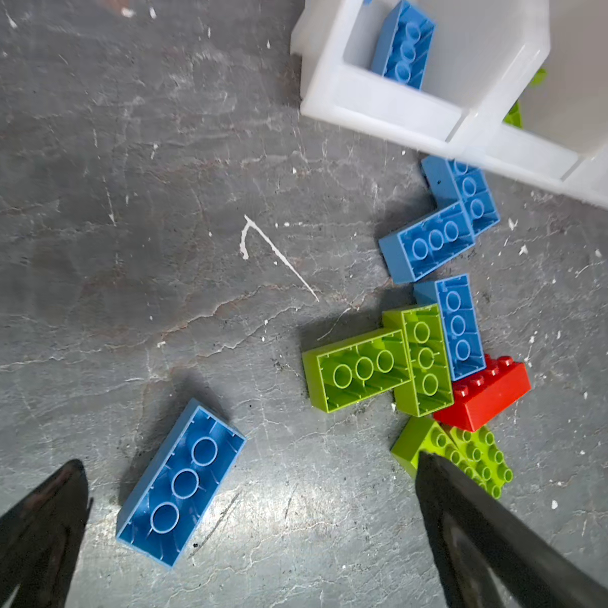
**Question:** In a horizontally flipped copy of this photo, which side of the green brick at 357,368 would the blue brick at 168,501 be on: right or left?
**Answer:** right

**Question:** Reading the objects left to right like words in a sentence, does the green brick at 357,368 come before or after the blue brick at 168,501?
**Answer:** after

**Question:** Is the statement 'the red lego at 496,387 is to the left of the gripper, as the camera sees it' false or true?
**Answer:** false

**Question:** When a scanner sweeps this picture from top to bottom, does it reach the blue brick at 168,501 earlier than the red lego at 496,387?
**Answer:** no

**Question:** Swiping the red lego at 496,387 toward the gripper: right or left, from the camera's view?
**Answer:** left

